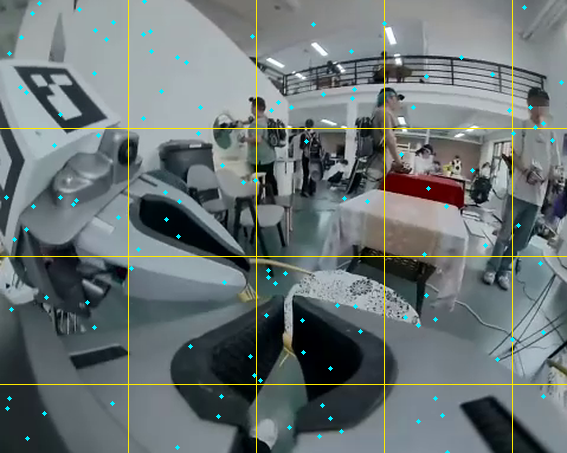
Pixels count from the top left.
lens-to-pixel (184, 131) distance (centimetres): 200
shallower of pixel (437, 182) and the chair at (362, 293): chair at (362, 293)
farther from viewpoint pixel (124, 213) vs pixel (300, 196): pixel (300, 196)
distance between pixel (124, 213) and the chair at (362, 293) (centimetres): 69
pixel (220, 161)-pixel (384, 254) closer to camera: pixel (384, 254)
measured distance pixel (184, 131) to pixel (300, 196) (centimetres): 243
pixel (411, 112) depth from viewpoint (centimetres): 361
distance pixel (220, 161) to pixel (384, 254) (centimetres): 260
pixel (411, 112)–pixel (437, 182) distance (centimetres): 414
